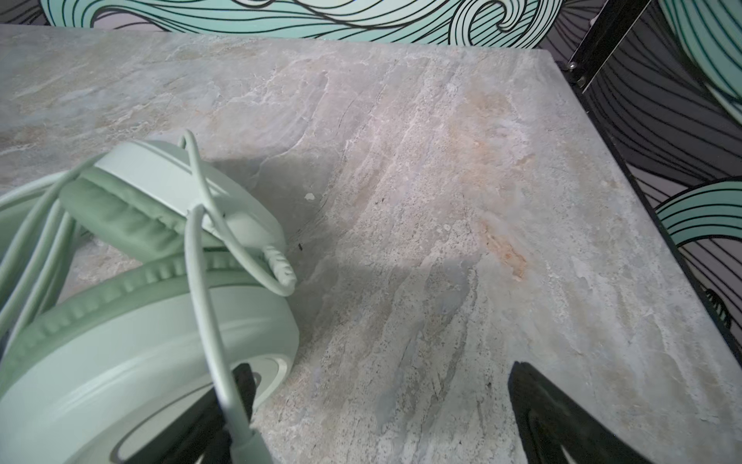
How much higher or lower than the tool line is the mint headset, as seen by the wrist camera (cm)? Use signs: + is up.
+1.6
